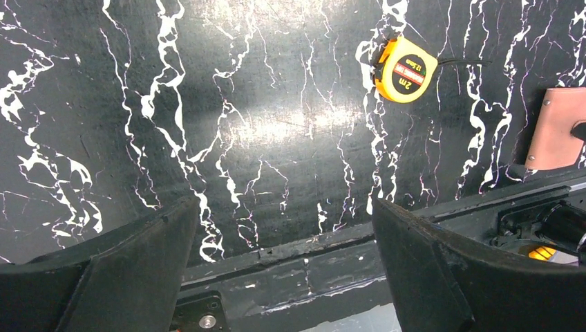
Am I right that point column 477, row 90 is closer to the camera than point column 112, row 107, or not? True or false?
Answer: false
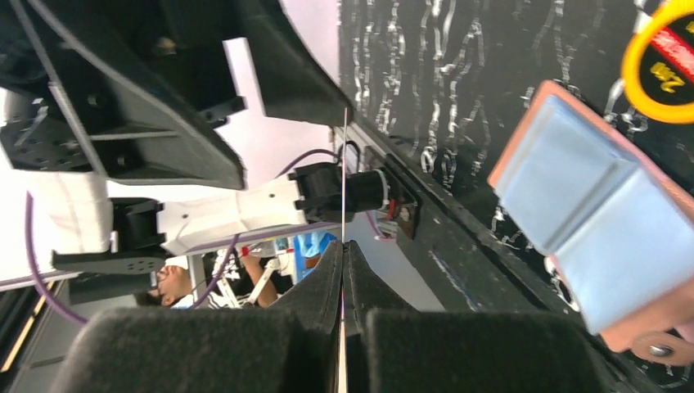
Am I right that point column 293, row 34 is closer to the camera than point column 223, row 210, or not? True or false?
Answer: true
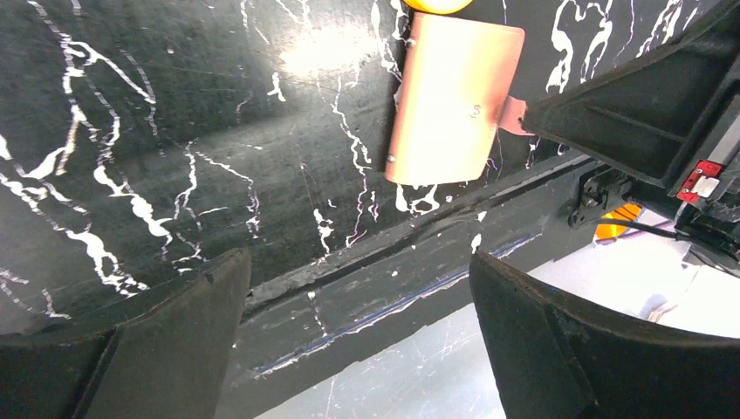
Am I right that point column 314, row 220 is closer to the camera than point column 637, row 335, or not? True or false?
Answer: false
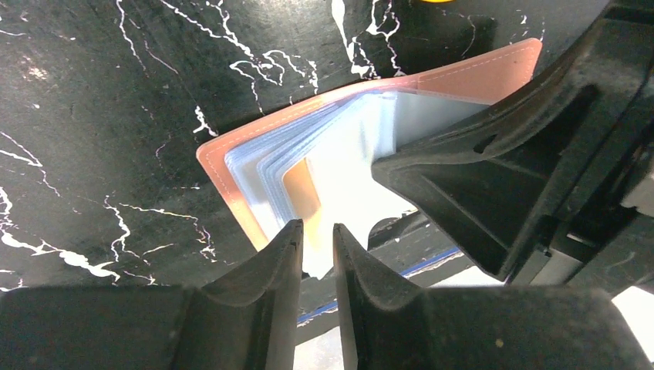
Am I right that point column 109, row 184 is closer to the camera than point column 606, row 145, or not? True or false?
Answer: false
